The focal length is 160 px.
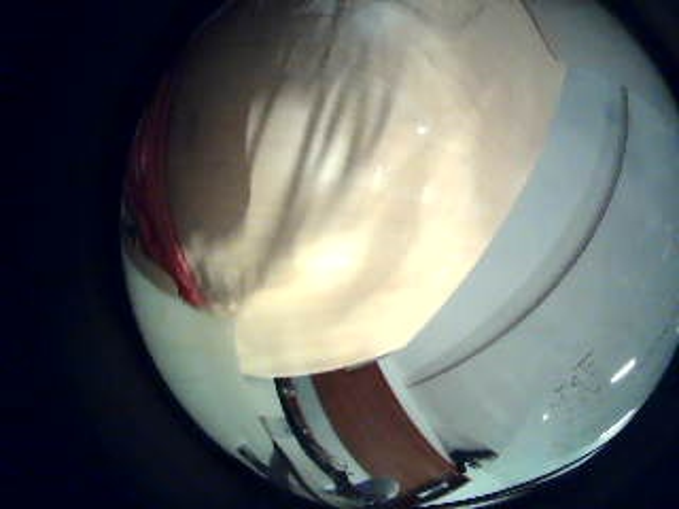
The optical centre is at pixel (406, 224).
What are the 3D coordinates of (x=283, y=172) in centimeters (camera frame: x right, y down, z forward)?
(-4.6, -1.9, 4.8)

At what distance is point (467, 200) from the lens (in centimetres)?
11.4

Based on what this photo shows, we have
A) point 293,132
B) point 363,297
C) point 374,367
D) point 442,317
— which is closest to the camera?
point 293,132

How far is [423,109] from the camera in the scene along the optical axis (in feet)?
0.200

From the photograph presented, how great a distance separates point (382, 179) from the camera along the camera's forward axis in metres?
0.072

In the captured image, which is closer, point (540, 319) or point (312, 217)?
point (312, 217)

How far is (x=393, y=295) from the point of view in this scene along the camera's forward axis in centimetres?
13.9

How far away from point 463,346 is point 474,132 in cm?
93.3

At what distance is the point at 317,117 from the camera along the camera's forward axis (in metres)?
0.044

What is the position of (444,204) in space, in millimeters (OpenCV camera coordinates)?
(24, -13, 103)

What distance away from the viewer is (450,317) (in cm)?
74.2

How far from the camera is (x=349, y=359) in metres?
0.202

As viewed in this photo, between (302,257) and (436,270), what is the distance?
0.118m

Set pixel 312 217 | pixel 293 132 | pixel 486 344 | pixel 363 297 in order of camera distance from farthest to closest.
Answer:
pixel 486 344 > pixel 363 297 > pixel 312 217 > pixel 293 132

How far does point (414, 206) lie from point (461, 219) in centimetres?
5.2

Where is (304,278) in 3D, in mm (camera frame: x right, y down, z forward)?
(-59, 31, 79)

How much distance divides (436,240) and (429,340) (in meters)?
1.009

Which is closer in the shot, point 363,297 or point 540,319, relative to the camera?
point 363,297

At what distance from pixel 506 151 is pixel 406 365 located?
58.23 inches

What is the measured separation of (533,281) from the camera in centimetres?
47.1

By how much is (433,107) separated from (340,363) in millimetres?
344

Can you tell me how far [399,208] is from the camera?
8.6 centimetres

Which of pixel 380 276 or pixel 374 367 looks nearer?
pixel 380 276
